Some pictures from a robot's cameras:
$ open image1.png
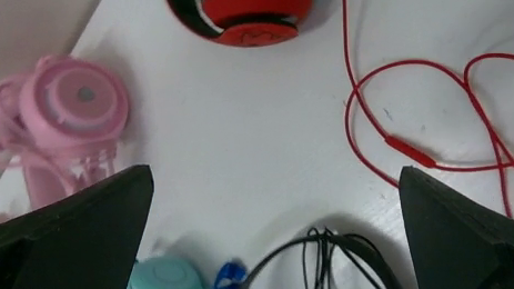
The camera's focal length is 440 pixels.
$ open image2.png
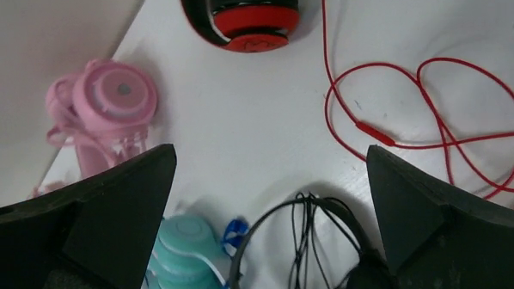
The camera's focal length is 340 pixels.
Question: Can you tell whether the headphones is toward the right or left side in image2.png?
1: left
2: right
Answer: 1

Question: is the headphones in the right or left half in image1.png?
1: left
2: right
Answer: 1

